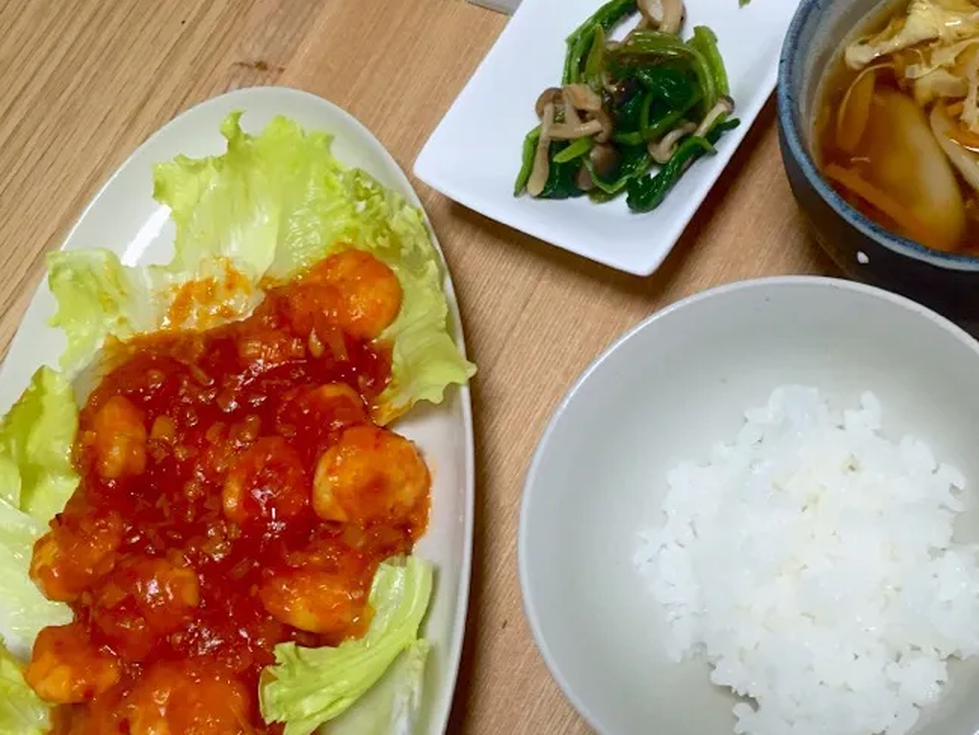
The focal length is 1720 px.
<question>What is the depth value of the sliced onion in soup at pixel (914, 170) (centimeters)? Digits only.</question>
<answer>45.7</answer>
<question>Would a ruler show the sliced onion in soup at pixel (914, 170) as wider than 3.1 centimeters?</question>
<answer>no</answer>
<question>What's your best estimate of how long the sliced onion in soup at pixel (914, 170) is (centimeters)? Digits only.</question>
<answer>4.8</answer>
